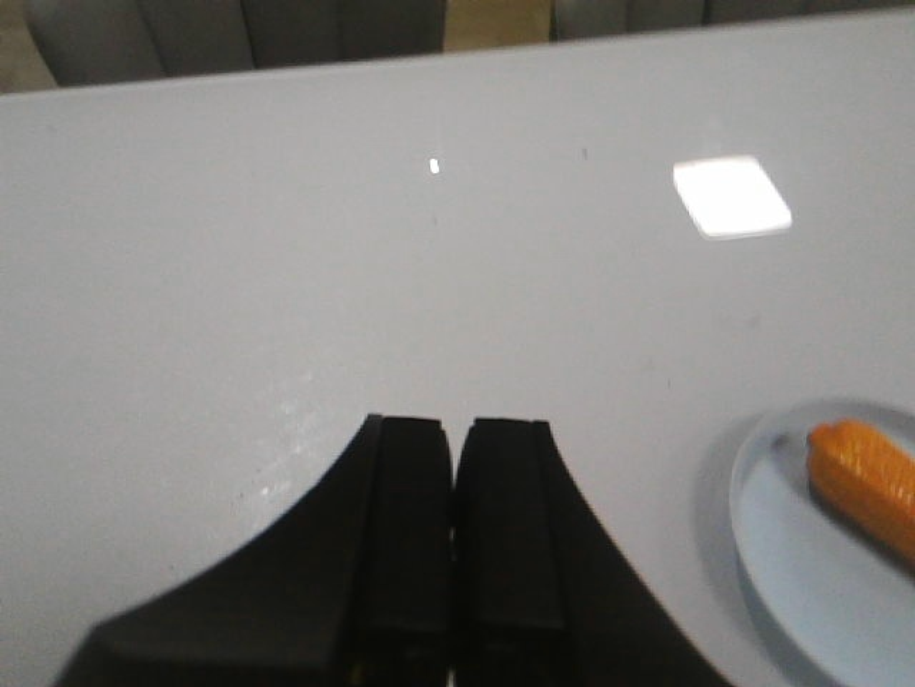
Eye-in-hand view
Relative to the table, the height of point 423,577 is 31.8 centimeters.
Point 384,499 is 31.1 centimeters above the table.
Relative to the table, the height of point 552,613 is 32.1 centimeters.
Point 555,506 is 31.1 centimeters above the table.
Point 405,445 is 30.3 centimeters above the table.
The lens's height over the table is 39.8 centimeters.
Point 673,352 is 0.0 centimeters above the table.
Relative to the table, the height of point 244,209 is 0.0 centimeters.
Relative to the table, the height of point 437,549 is 31.5 centimeters.
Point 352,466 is 30.9 centimeters above the table.
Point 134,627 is 32.9 centimeters above the table.
